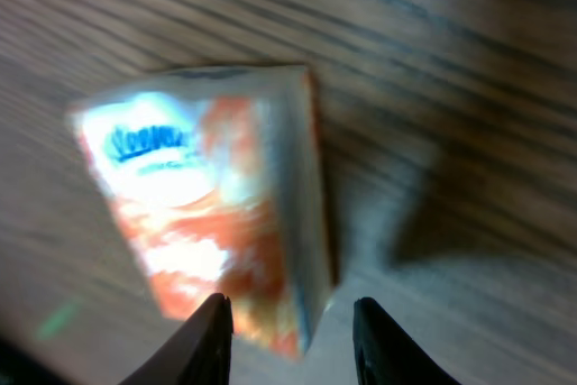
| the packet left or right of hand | left |
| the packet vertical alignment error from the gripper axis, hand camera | up by 4.8 centimeters |
